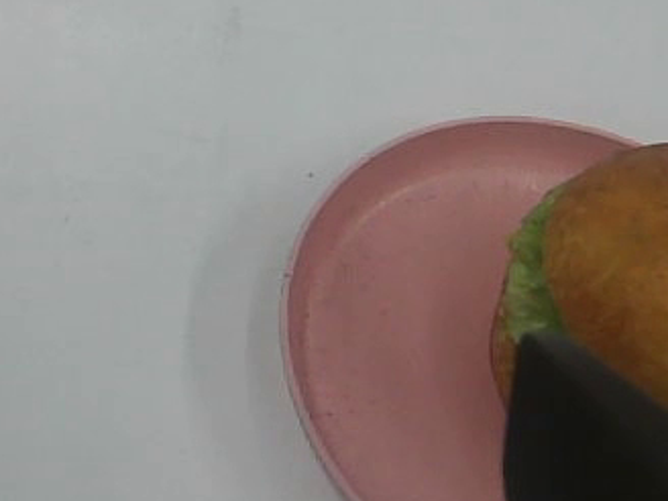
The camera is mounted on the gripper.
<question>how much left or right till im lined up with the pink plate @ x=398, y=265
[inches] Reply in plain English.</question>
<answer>Lining my fingers up with the pink plate @ x=398, y=265 takes a sideways move of 2.8 in to the right.</answer>
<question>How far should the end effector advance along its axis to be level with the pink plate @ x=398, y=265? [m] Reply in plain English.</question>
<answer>The forward distance from the fingertips along the tool axis to the pink plate @ x=398, y=265 is 0.254 m.</answer>
